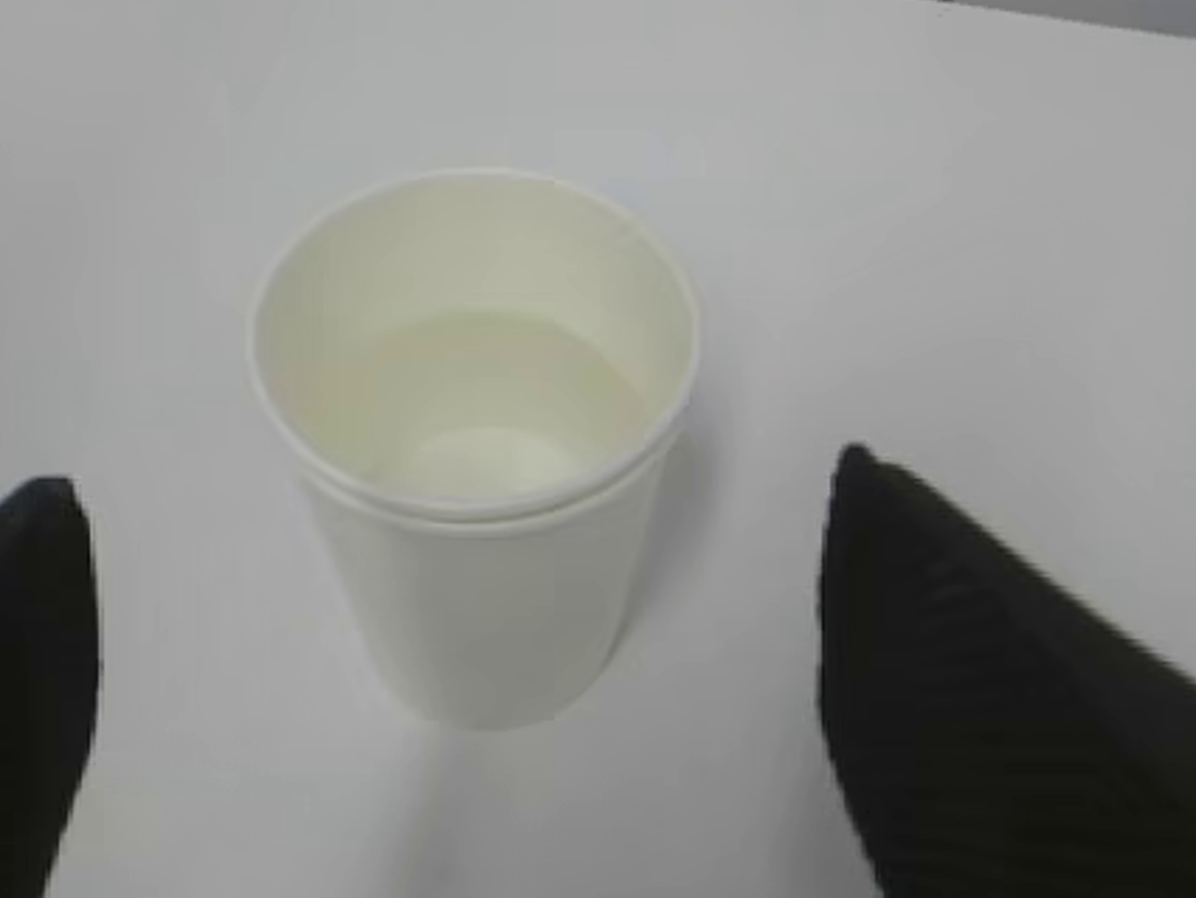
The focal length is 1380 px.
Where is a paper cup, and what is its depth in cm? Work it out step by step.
Pixel: (474, 342)
Edges: (406, 180), (608, 651)
Size in pixels = sqrt((608 - 406)^2 + (651 - 180)^2) = 512 px
Real size ≈ 10.0 cm
Depth = focal length * real size / size in pixels = 1380 * 10.0 / 512 = 27.0 cm
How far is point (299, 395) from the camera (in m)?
0.245
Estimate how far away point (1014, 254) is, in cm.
35.3
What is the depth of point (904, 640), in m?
0.102
